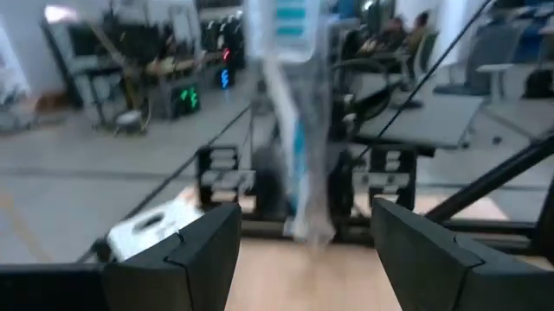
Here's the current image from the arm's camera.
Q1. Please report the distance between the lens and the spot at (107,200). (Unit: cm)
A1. The camera is 241.0 centimetres from the spot at (107,200).

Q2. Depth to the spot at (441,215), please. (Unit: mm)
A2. That's 468 millimetres.

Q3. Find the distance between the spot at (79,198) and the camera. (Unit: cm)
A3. Its depth is about 247.5 centimetres.

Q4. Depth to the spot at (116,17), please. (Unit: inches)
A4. Around 168.0 inches.

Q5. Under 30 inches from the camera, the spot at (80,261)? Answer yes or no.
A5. No.

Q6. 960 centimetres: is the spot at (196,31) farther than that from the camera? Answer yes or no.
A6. No.

